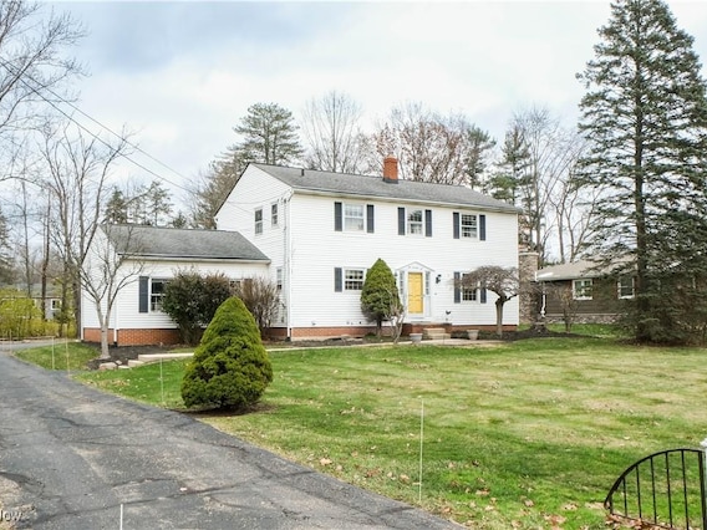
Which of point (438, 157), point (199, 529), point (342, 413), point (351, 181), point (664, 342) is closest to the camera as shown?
point (199, 529)

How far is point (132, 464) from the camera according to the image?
7.13 m

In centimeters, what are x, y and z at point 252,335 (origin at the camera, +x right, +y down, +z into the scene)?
(-169, 117, 1056)

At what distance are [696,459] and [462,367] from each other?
832 cm

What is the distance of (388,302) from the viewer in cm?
2327

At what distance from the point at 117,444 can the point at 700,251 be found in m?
19.7

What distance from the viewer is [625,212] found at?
21803 mm

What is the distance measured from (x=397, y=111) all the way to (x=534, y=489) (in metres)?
39.5

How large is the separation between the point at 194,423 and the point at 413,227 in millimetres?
17518

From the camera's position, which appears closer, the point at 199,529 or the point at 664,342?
the point at 199,529

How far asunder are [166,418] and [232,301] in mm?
2194

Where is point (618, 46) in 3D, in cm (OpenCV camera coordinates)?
(930, -768, 2237)

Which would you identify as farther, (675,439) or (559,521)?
(675,439)

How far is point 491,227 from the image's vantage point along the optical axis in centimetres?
2774

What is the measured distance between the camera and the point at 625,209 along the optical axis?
21865mm

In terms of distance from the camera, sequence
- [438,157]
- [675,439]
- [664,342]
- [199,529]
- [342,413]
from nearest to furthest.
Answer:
[199,529], [675,439], [342,413], [664,342], [438,157]

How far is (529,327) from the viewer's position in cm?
2986

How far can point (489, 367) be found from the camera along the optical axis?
51.5 ft

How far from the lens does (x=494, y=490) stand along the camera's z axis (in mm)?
6201

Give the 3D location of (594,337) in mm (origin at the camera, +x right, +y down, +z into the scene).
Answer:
(9165, 2771, 24193)

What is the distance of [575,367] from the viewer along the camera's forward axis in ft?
51.1

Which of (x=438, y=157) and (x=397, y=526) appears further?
(x=438, y=157)

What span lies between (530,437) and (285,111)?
38786 mm
